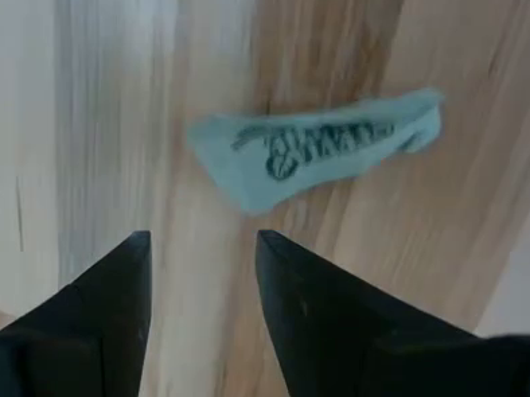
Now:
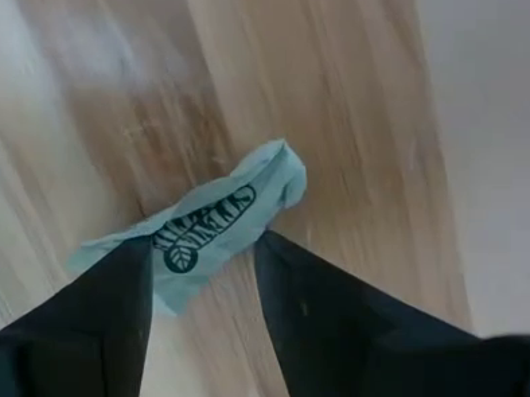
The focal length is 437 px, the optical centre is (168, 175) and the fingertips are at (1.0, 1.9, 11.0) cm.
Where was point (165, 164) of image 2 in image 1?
[312, 76]
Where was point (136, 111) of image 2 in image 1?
[315, 21]
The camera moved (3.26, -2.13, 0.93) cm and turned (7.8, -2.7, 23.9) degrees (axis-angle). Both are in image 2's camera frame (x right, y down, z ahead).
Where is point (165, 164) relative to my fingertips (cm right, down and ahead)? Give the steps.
Same point in image 1: (312, 76)
Lens distortion: small
Without the rotation = (312, 76) rotated by (-7.8, 2.7, -23.9) degrees = (290, 82)
Parallax in x = 290 − 165 = 125 px
Pixels from centre = 290 − 168 = 122 px
Depth = (focal length × move right − pixels from centre × move ahead) / parallax = (437 × 3.26 − 122 × 0.93) / 125 = (1424.62 − 113.46) / 125 = 1311.16 / 125 = 10.5 cm
Right of the camera = (x − centre x) × depth / focal length = (165 − 168) × 10.5 / 437 = -0.1 cm
Down from the camera = (y − centre y) × depth / focal length = (164 − 175) × 10.5 / 437 = -0.3 cm
From the fingertips = (right, down, depth) − fingertips = (-0.1, -0.3, 10.5) − (1.0, 1.9, 11.0) = (-1.1, -2.2, -0.5) cm
Between the fingers? no
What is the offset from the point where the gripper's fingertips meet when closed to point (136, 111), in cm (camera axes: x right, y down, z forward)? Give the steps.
Same point in image 1: (315, 21)
Lens distortion: small
Without the rotation = (315, 21) rotated by (-7.8, 2.7, -23.9) degrees = (269, 34)
Parallax in x = 269 − 136 = 133 px
Pixels from centre = 269 − 168 = 101 px
Depth = (focal length × move right − pixels from centre × move ahead) / parallax = (437 × 3.26 − 101 × 0.93) / 133 = (1424.62 − 93.93) / 133 = 1330.69 / 133 = 10.0 cm
Right of the camera = (x − centre x) × depth / focal length = (136 − 168) × 10.0 / 437 = -0.7 cm
Down from the camera = (y − centre y) × depth / focal length = (111 − 175) × 10.0 / 437 = -1.5 cm
From the fingertips = (right, down, depth) − fingertips = (-0.7, -1.5, 10.0) − (1.0, 1.9, 11.0) = (-1.7, -3.4, -1.0) cm
Between the fingers? no
